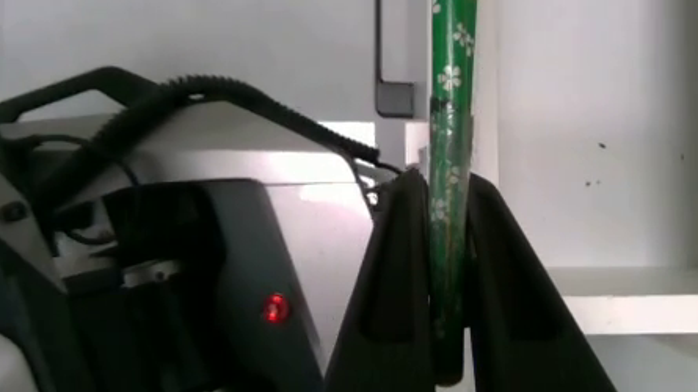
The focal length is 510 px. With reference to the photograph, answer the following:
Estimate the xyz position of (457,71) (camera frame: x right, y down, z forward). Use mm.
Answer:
(20, -23, 95)

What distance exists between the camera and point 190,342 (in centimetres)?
55.4

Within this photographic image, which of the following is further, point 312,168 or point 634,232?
point 312,168

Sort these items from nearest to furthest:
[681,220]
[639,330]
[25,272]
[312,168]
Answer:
[639,330]
[25,272]
[681,220]
[312,168]

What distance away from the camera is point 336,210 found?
50.3 cm

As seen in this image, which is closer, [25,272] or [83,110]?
[25,272]

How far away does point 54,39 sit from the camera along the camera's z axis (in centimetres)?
81.1

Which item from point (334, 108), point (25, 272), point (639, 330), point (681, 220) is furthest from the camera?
point (334, 108)

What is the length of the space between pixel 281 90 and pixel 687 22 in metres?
0.54

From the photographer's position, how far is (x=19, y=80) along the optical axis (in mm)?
817

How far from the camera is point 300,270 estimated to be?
505 mm

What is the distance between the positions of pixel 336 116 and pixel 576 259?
464mm

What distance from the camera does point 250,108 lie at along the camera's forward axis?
544mm

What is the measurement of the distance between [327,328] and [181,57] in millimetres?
490

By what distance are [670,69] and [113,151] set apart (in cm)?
48.9

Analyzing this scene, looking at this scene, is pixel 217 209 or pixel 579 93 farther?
pixel 217 209

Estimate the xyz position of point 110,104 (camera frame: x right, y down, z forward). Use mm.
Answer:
(-251, -97, 567)

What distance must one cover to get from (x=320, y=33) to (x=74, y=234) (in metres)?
0.42

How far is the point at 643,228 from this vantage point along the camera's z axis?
0.34m

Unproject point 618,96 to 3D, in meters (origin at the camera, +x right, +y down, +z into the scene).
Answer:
(0.194, -0.072, 0.349)

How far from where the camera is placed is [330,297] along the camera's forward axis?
500 mm

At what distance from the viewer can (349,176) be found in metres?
0.50

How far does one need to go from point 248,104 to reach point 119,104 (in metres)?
0.13
